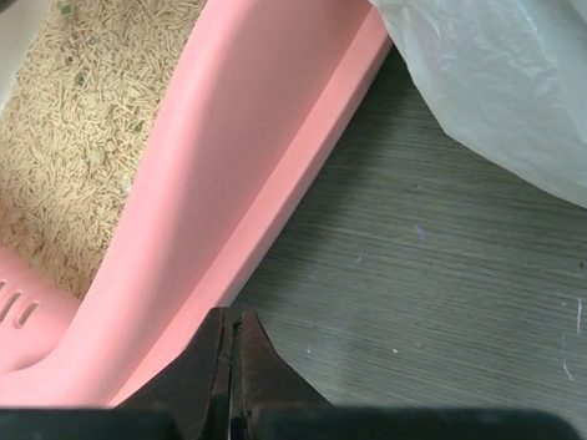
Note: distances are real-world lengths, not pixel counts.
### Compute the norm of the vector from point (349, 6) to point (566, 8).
roughly 0.113 metres

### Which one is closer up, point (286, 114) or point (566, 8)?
point (566, 8)

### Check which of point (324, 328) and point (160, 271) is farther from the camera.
point (324, 328)

